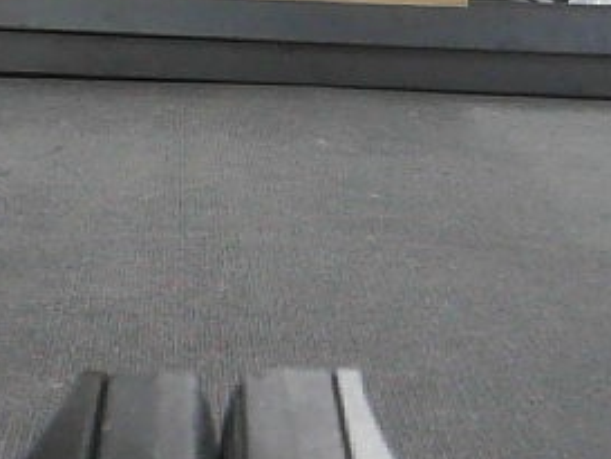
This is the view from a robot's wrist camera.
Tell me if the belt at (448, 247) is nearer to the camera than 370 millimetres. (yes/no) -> no
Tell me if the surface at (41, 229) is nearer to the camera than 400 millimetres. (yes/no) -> no
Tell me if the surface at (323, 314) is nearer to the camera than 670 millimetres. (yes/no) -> yes
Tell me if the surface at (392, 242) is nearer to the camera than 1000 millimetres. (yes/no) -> yes
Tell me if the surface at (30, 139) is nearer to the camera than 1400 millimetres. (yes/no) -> yes
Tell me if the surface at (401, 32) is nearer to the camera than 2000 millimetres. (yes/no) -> yes
